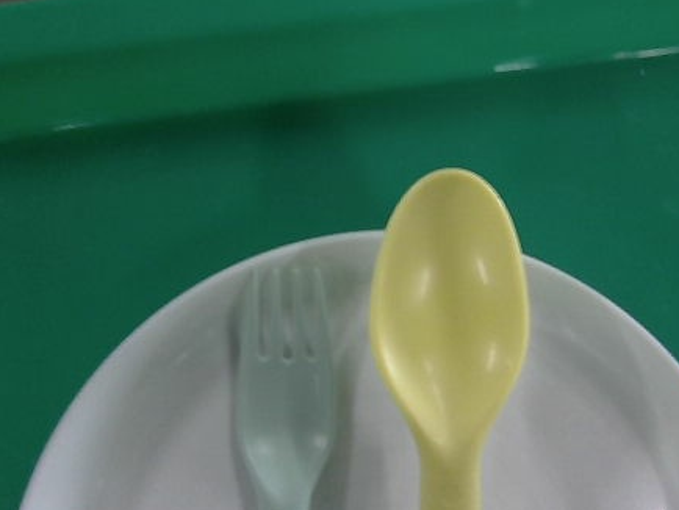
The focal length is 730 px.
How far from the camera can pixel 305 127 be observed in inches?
8.10

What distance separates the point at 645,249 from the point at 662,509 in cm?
6.9

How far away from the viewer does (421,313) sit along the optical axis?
0.522ft

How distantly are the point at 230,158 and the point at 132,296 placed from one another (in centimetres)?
4.7

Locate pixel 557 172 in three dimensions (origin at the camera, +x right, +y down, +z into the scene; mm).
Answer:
(62, -23, 201)

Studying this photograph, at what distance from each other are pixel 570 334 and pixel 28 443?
0.150 m

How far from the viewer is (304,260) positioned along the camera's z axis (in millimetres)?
191

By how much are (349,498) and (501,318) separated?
0.073 metres

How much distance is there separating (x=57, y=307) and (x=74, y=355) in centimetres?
1.4

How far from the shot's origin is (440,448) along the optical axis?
0.152m

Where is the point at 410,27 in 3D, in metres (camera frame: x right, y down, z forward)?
(0.018, -0.058, 0.183)

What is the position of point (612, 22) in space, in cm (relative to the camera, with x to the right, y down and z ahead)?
(7.3, -6.3, 18.8)

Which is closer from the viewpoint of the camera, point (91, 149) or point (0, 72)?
point (0, 72)

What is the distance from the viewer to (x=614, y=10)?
0.601 feet

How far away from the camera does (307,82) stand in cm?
20.0

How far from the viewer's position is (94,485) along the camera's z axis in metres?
0.194

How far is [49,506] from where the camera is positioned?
0.621 ft

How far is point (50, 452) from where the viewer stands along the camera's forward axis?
0.188m

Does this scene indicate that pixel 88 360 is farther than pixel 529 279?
Yes
